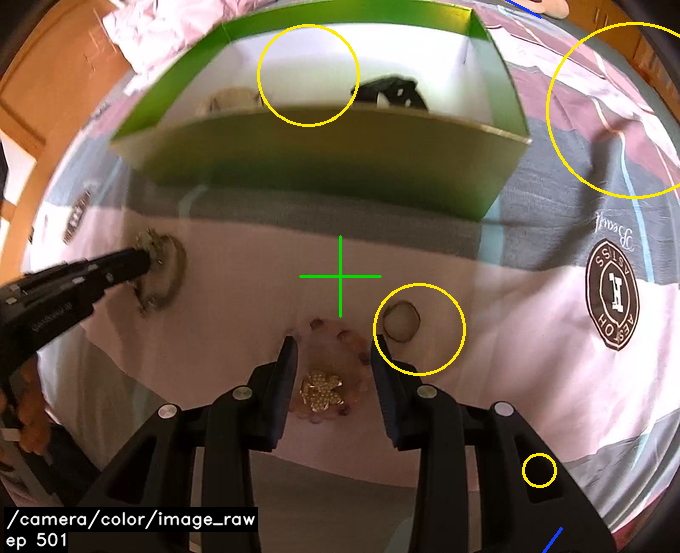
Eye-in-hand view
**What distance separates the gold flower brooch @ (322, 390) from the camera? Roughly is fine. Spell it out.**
thirteen centimetres

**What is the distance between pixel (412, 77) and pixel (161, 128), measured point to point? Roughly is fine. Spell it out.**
twenty-one centimetres

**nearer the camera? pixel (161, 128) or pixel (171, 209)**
pixel (161, 128)

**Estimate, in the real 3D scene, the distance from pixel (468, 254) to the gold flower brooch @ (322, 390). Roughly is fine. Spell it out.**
eleven centimetres

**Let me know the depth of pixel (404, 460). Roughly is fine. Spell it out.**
eleven centimetres

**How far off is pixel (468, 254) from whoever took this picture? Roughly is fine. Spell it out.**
thirteen centimetres

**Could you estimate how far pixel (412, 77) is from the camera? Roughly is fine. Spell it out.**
eighteen centimetres

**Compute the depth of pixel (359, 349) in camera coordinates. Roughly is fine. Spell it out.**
thirteen centimetres

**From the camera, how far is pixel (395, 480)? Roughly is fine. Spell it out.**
eleven centimetres

